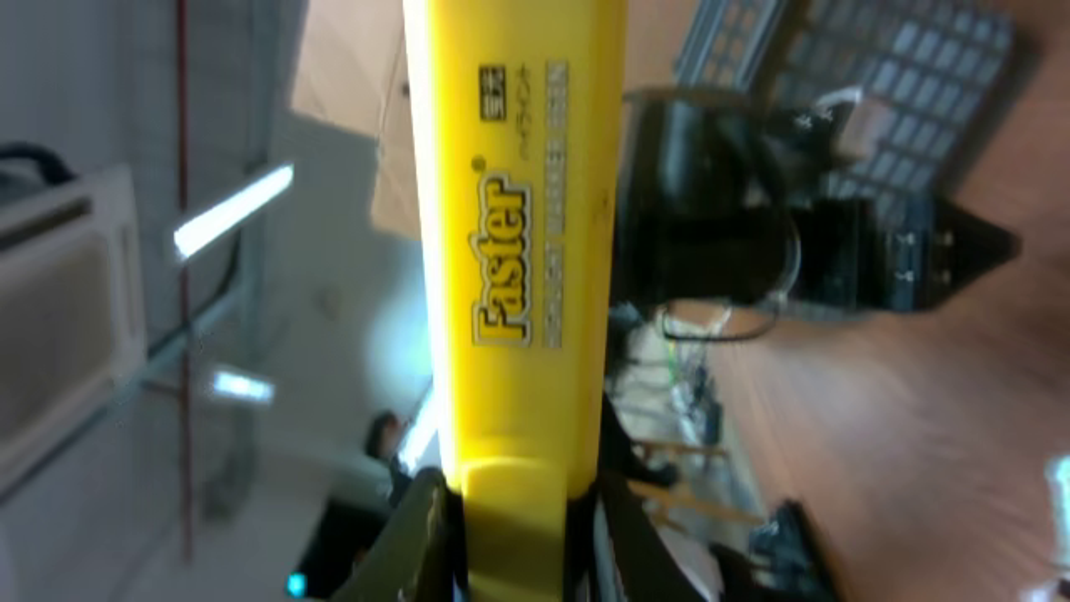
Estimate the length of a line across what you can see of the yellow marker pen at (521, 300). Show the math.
Real size ≈ 2.4 cm
Endpoints: (428, 300), (607, 300)
Size in pixels = 607 − 428 = 179 px
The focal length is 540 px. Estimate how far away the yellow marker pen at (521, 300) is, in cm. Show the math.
Depth = focal length × real size / size in pixels = 540 × 2.4 / 179 = 7.2 cm
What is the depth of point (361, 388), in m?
4.702
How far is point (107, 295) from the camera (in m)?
2.689
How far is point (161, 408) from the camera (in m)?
3.984
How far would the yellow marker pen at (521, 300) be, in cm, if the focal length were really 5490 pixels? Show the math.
Depth = focal length × real size / size in pixels = 5490 × 2.4 / 179 = 73.6 cm
